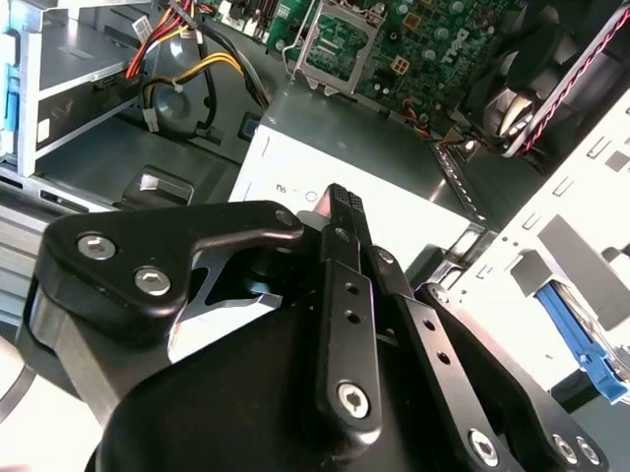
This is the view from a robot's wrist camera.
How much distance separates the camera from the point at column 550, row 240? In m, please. Approx. 0.375 metres
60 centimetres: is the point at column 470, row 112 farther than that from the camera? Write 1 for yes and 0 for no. 0
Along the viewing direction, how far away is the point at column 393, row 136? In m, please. Approx. 0.291 metres
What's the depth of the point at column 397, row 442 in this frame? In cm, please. Approx. 6.7 centimetres
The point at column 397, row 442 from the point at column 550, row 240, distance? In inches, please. Approx. 14.8 inches
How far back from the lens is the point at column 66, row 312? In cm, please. Approx. 6.9 centimetres
